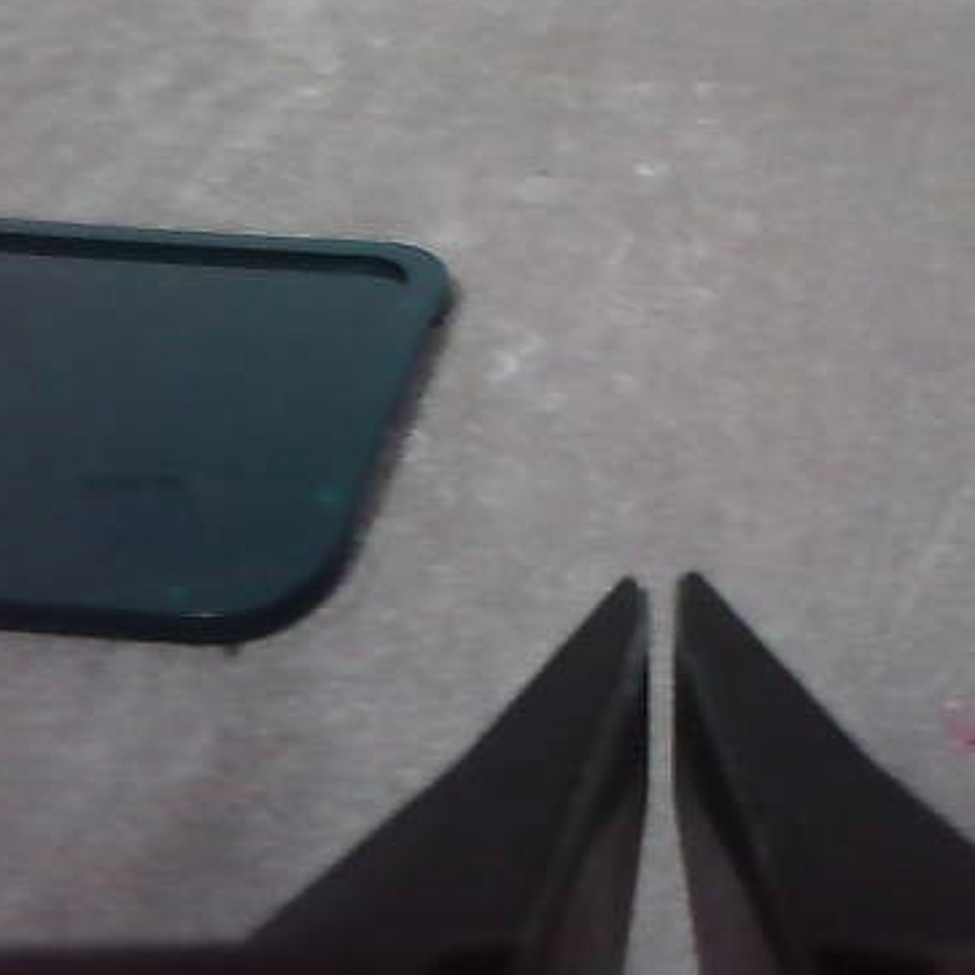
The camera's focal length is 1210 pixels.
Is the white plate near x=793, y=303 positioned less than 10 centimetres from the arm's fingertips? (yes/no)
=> White plate not found.
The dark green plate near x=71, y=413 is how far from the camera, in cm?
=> 32.2
